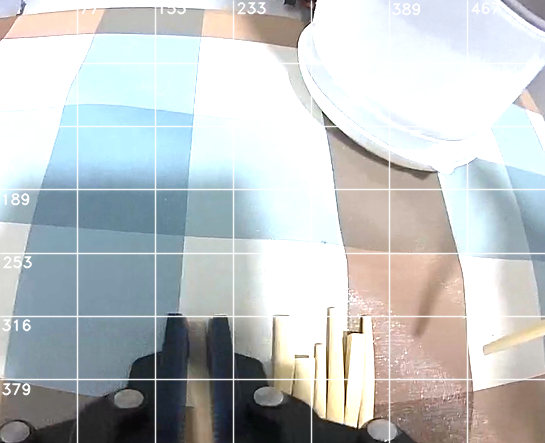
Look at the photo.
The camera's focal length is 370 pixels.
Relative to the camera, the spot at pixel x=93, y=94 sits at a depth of 15.6 centimetres.
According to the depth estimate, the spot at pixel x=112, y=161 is 14.3 centimetres from the camera.
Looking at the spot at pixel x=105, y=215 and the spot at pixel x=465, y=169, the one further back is the spot at pixel x=465, y=169.
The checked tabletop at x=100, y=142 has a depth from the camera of 14.5 centimetres.
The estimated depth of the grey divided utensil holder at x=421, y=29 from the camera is 10.8 centimetres.
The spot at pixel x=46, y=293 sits 11.4 centimetres from the camera.
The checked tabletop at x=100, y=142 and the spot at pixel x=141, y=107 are 2.7 centimetres apart.
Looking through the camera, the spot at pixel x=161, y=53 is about 17.7 centimetres away.
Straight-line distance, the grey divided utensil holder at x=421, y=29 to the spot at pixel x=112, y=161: 13.2 centimetres.
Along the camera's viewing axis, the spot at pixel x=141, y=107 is 15.8 centimetres out.
